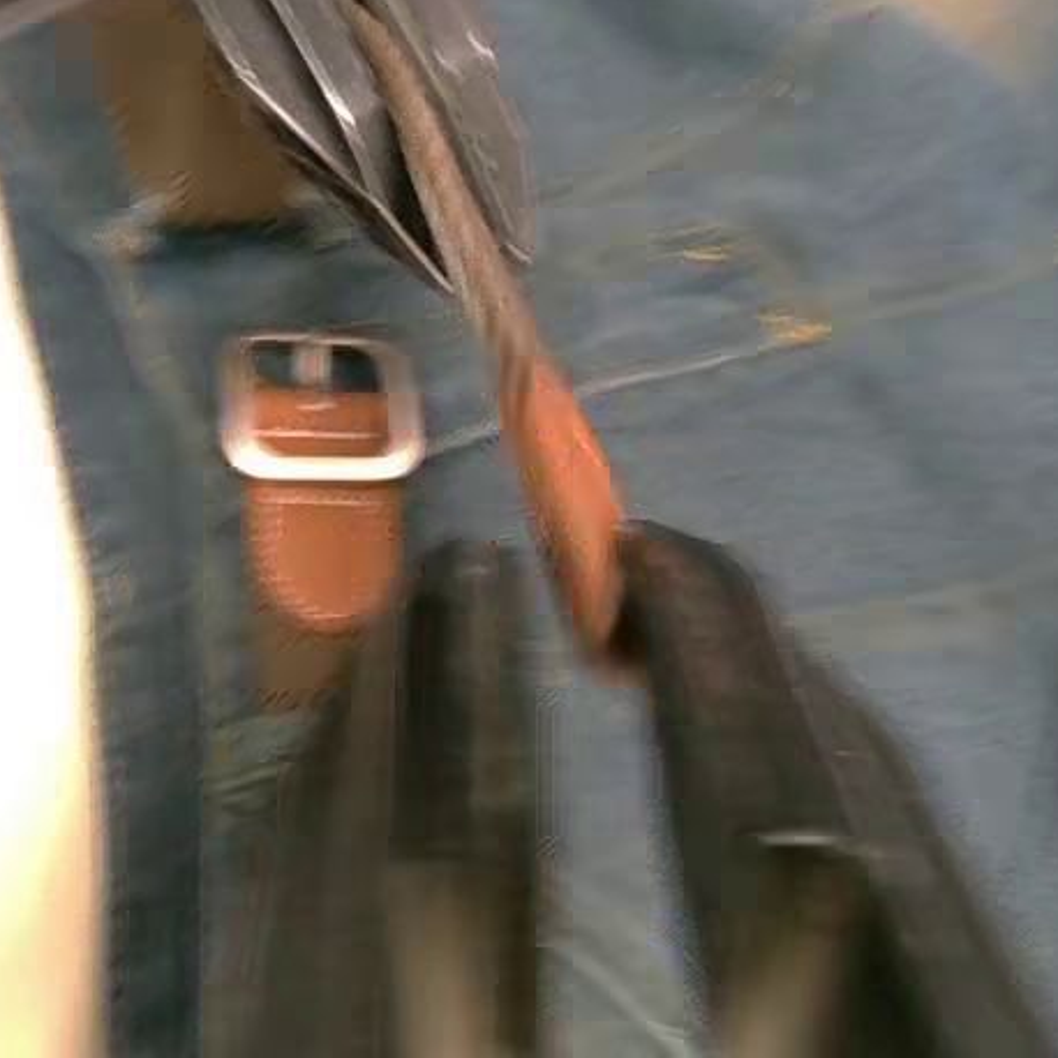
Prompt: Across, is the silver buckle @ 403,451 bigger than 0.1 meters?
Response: No.

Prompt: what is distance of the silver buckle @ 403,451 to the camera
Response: Around 20.8 centimeters.

